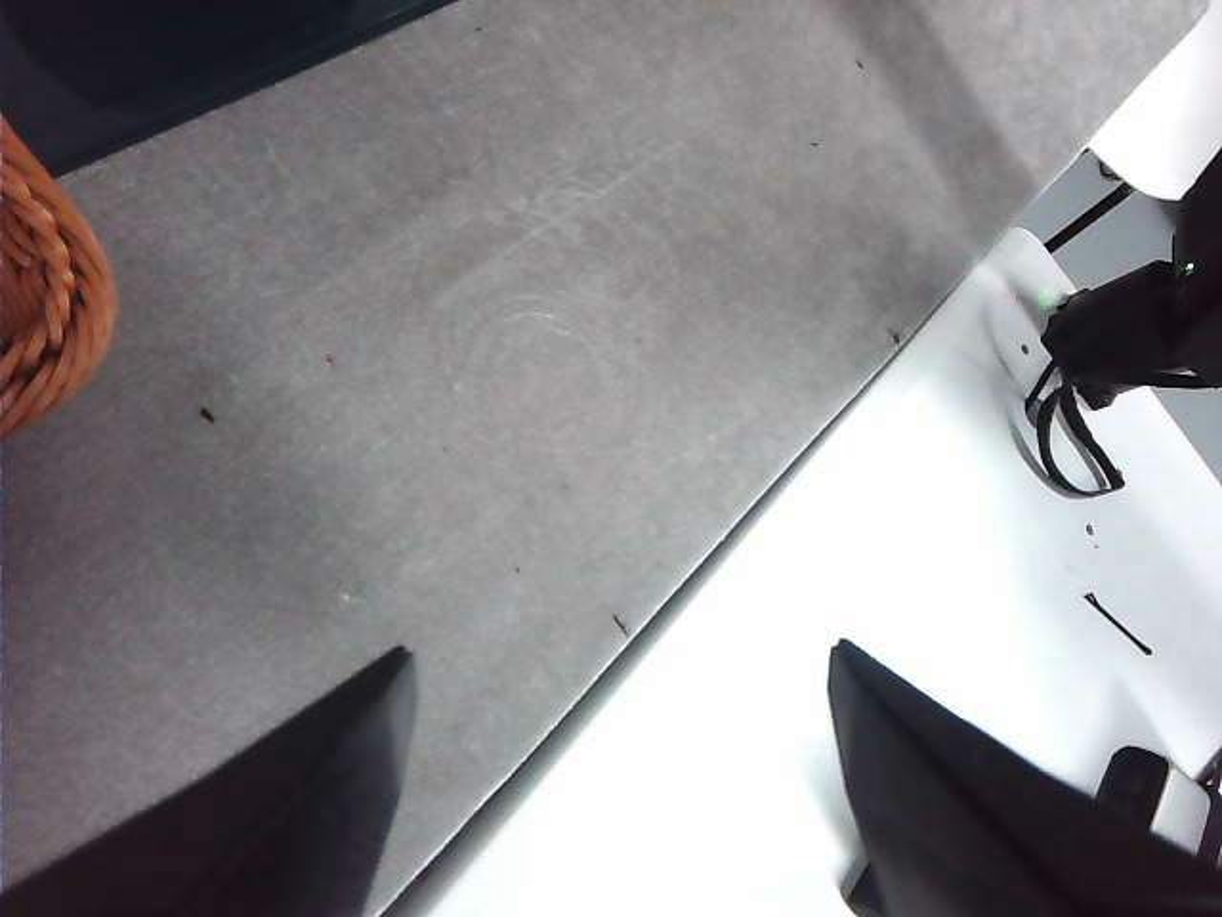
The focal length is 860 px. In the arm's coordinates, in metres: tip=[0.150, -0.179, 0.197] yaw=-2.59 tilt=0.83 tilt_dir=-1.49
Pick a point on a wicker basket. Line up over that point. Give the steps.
Wicker basket: pixel (58, 281)
Spot straight below the gripper: (380, 733)
Gap right in the image ≈ -0.099 m
Gap up in the image ≈ 0.097 m
Image right, in the arm's axes = (cos(yaw), sin(yaw)) = (cos(-2.59), sin(-2.59)) = (-0.852, -0.524)
Image up, in the arm's axes = (-sin(yaw), cos(yaw)) = (0.524, -0.852)
Move = gap right × image right + gap up × image up = -0.099 × (-0.852, -0.524) + 0.097 × (0.524, -0.852) = (0.135, -0.031) m
Goal = tip + move = (0.150, -0.179) + (0.135, -0.031) = (0.285, -0.210) m
Distance to move = √(0.135² + (-0.031)²) = 0.139 m
Lined up before the move (within 0.02 m)? 0.139 ≥ 0.02, so no
